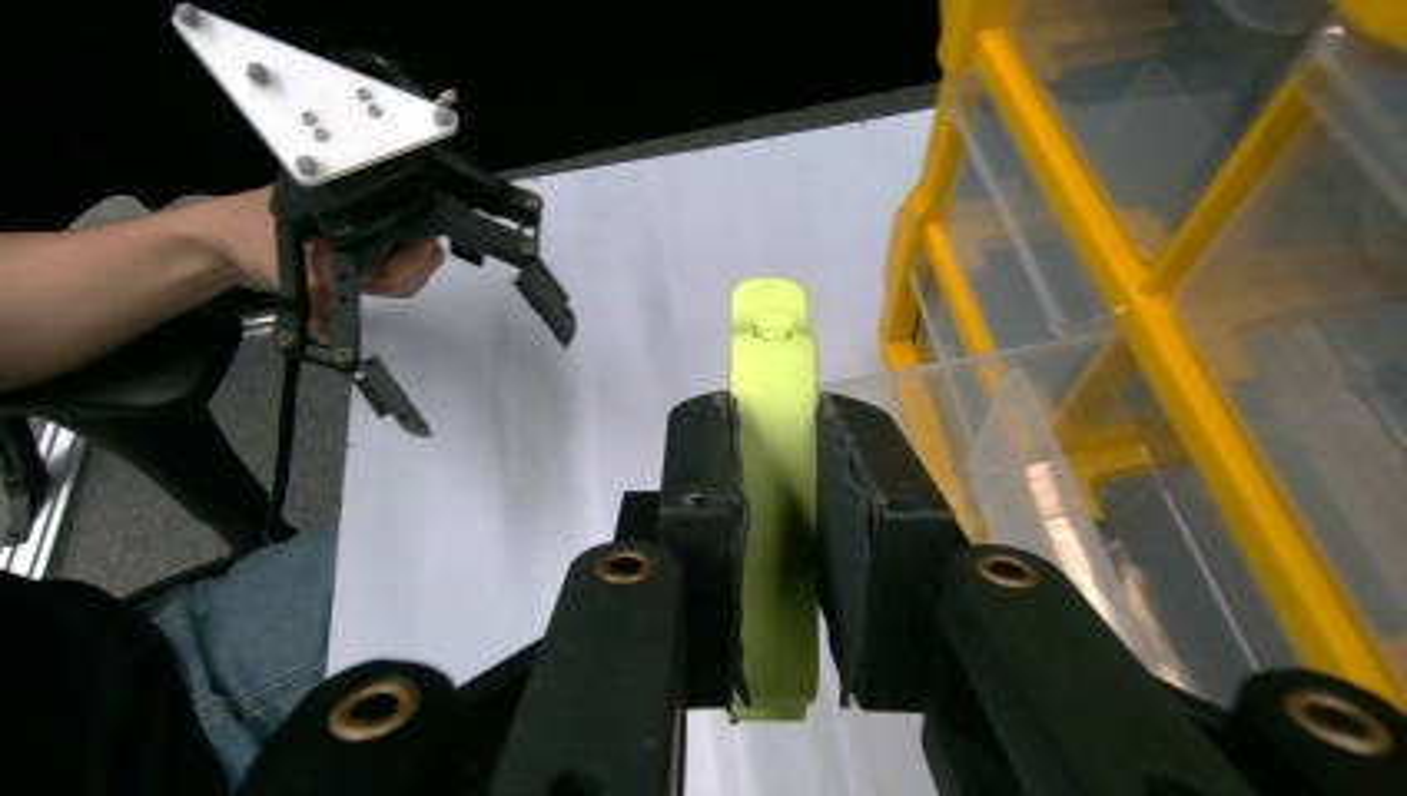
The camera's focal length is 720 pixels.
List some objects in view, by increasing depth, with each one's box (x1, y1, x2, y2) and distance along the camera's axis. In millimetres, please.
clear plastic bin: [1175, 23, 1407, 683]; 150 mm
clear plastic bin: [1012, 0, 1331, 262]; 183 mm
yellow clear storage rack: [836, 0, 1407, 706]; 190 mm
clear plastic bin: [942, 73, 1108, 348]; 262 mm
black chair: [0, 295, 295, 557]; 423 mm

